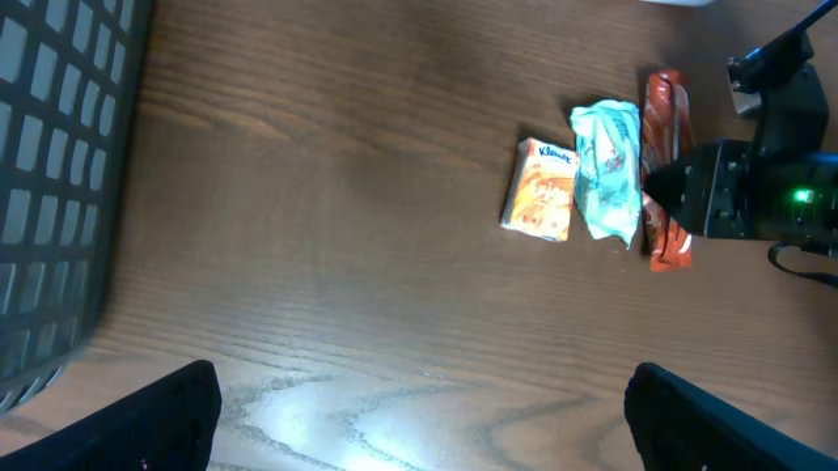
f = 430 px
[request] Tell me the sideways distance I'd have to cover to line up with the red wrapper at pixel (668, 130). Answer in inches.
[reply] right: 8 in
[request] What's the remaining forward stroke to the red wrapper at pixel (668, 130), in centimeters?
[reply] 29 cm
